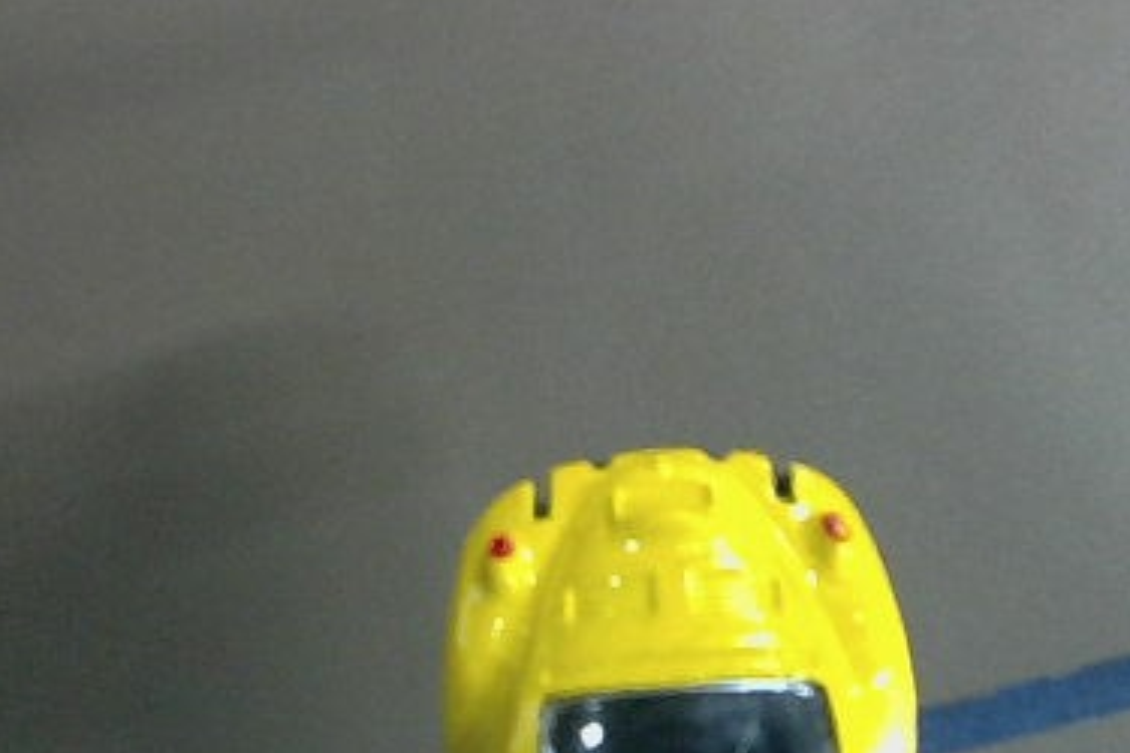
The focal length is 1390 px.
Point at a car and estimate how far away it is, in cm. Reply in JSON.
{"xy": [679, 700], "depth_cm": 12.7}
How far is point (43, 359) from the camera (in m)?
0.247
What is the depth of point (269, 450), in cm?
24.7
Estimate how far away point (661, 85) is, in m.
0.244
